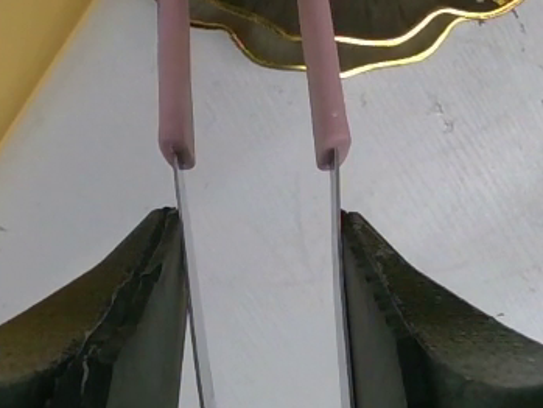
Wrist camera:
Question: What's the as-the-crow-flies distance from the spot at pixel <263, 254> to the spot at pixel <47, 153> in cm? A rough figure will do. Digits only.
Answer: 14

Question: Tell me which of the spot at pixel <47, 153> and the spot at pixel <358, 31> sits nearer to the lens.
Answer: spot at pixel <358, 31>

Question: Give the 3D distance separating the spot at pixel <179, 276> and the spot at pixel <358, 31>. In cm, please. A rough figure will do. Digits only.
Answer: 13

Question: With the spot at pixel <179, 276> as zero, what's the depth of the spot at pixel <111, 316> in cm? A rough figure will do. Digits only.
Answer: -4

